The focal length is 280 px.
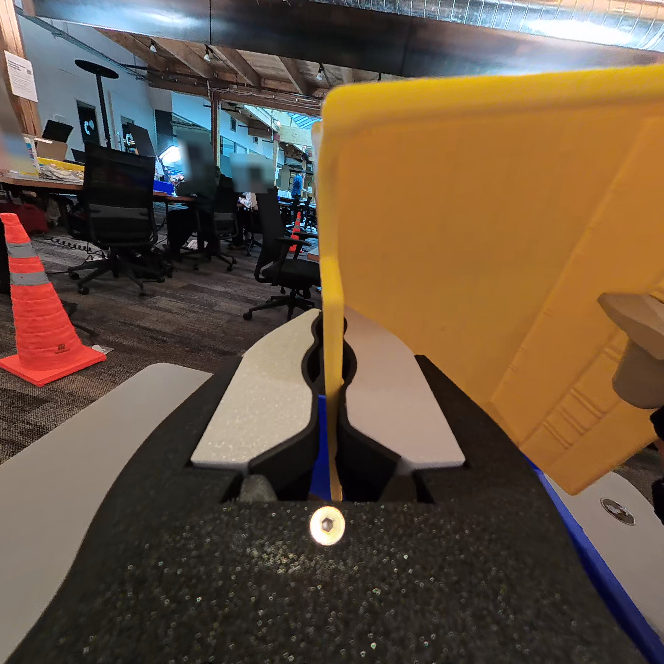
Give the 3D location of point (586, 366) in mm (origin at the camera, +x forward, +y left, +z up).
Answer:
(200, -182, -25)

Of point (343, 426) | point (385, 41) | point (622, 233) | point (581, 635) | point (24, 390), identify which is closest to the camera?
point (581, 635)

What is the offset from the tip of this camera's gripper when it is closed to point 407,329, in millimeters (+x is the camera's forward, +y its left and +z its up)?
(57, -56, -8)

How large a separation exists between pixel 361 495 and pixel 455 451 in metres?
0.091

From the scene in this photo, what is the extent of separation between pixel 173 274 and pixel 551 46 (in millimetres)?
4506

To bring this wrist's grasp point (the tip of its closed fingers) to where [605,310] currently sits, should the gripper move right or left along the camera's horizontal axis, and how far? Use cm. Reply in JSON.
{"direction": "right", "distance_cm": 17.8}

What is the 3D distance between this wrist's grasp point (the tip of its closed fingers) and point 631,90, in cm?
11.9

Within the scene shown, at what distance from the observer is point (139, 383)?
0.413 m

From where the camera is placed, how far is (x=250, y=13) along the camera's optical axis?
3.044 m

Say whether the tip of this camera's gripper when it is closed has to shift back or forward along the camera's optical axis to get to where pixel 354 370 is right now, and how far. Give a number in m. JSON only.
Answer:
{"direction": "back", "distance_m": 0.052}

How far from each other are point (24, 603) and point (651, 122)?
0.489 m

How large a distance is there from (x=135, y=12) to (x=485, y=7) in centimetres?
382.0

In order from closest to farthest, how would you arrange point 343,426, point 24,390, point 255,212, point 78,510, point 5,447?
point 343,426 < point 78,510 < point 5,447 < point 24,390 < point 255,212

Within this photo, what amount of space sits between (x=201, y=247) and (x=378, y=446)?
4041 mm

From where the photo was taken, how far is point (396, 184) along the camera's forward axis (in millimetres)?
150

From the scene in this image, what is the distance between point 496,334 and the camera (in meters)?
0.214

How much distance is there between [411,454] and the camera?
0.065 m

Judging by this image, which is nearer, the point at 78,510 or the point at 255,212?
the point at 78,510

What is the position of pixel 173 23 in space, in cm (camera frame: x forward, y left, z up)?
(323.6, 184.2, 358.2)

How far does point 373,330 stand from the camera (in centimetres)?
10.8

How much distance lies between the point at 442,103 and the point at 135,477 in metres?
0.112

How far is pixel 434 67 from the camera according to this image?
120.80 inches

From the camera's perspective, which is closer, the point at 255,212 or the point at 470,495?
the point at 470,495

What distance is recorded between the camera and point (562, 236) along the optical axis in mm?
180

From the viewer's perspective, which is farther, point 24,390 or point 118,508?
point 24,390

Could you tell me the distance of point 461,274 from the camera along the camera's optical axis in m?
0.184

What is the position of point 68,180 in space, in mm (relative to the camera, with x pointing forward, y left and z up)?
(1900, 1794, 1037)
